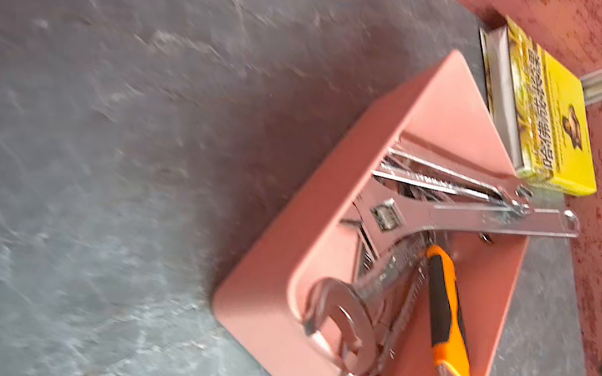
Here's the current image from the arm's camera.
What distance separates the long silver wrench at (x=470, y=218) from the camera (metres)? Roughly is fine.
Roughly 0.34 metres.

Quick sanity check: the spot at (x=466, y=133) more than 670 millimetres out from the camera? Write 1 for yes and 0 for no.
0

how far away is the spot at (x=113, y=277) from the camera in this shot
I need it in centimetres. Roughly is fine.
24 centimetres or so.

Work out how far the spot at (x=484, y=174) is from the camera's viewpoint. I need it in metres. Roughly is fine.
Estimated at 0.37 metres.

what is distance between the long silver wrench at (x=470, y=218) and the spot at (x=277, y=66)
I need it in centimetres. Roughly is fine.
18 centimetres or so.

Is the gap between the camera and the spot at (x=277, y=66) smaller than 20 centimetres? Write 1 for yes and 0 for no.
0

